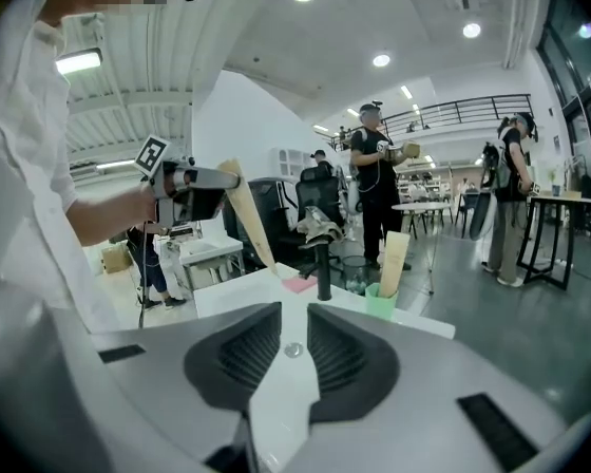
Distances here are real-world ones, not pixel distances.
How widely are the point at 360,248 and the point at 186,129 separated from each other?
12.427 feet

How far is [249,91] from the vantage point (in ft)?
7.906

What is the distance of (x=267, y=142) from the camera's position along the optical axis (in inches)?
111.36

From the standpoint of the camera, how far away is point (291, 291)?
1.770 ft

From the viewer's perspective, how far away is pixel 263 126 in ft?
8.934

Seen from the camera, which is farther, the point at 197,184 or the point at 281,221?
the point at 281,221

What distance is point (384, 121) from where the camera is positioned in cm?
467.8

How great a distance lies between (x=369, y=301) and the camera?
314mm

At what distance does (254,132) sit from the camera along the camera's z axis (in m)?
2.619

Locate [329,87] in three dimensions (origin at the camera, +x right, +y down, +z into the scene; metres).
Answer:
(1.413, -6.102, 4.881)

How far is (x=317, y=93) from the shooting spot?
17.801 ft

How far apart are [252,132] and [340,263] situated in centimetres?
274.9

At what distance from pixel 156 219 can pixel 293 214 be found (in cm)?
165.5

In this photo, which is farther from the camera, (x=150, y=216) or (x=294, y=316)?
(x=294, y=316)

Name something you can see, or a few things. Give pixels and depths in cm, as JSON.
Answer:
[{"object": "cup", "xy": [380, 302], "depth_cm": 29.4}]

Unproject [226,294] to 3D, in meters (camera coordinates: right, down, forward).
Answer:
(-0.257, 0.218, 0.556)

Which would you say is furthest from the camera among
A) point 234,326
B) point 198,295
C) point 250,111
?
point 250,111

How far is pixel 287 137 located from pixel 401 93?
19.608 feet
